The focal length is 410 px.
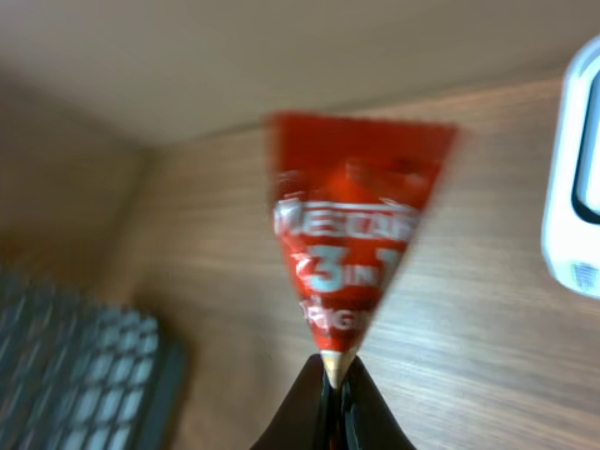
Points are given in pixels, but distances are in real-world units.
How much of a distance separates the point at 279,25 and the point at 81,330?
33.4 centimetres

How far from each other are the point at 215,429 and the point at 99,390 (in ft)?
0.39

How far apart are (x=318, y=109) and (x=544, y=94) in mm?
246

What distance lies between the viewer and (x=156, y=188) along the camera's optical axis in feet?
2.34

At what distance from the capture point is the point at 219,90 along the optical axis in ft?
1.65

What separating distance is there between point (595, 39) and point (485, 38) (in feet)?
0.23

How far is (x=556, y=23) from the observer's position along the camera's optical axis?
25.2cm

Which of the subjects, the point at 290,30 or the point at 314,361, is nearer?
the point at 314,361

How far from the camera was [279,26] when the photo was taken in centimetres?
35.0

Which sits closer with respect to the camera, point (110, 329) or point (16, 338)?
point (16, 338)

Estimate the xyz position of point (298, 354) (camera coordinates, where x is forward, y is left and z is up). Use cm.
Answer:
(36.7, 0.1, -11.7)

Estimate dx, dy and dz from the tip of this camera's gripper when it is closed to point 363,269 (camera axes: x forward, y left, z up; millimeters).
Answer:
(-13, -5, 26)

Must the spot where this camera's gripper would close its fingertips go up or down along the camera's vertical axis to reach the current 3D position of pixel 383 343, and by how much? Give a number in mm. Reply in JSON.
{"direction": "down", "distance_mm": 58}

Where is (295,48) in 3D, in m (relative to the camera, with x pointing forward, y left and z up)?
(0.372, 0.003, 0.162)

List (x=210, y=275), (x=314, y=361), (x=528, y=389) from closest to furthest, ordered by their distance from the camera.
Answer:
(x=314, y=361) → (x=528, y=389) → (x=210, y=275)

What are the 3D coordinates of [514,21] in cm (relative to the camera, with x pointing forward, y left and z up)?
(26.3, -14.7, 13.9)

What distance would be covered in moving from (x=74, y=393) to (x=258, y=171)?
0.983ft

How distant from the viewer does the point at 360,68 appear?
369mm

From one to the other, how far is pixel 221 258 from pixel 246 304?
8.6 centimetres

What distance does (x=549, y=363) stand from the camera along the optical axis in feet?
0.76

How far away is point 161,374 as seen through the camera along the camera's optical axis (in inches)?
18.09

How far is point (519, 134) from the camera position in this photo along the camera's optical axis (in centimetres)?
29.5

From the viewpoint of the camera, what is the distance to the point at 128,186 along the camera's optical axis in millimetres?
803

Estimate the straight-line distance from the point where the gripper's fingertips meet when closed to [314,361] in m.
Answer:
0.01

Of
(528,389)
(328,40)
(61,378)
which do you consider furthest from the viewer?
(61,378)

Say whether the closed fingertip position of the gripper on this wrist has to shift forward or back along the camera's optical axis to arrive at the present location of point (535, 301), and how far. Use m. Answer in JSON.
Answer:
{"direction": "forward", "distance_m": 0.153}

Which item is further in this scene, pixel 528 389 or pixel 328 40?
pixel 328 40
